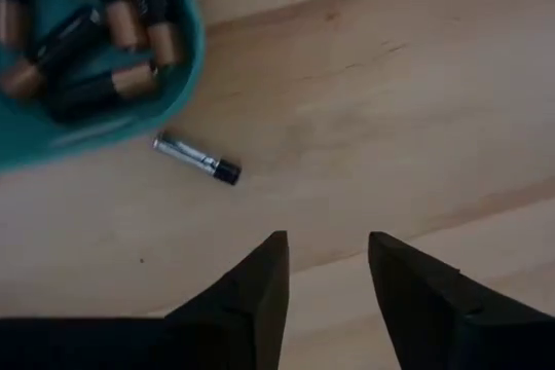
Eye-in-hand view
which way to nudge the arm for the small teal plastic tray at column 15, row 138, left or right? left
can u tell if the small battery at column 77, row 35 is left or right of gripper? left
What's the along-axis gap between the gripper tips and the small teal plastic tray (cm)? approximately 2.8 cm
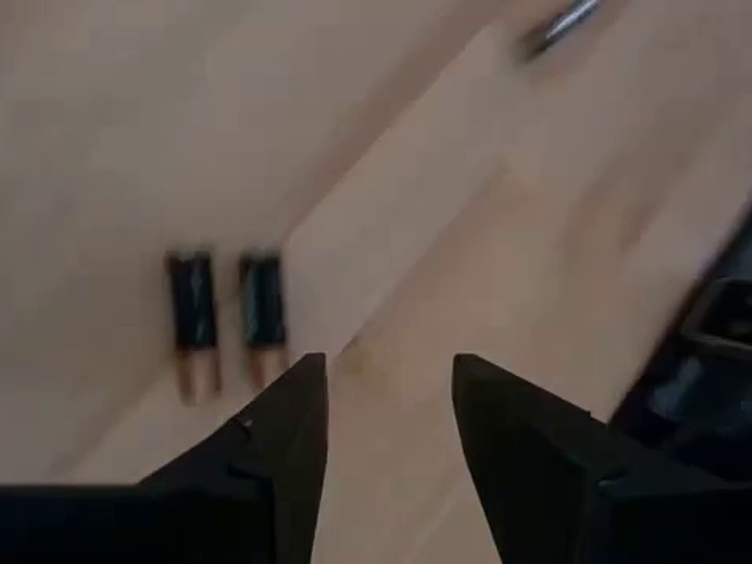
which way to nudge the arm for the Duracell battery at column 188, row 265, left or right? left
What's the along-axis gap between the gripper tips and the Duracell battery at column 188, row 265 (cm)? approximately 5.5 cm
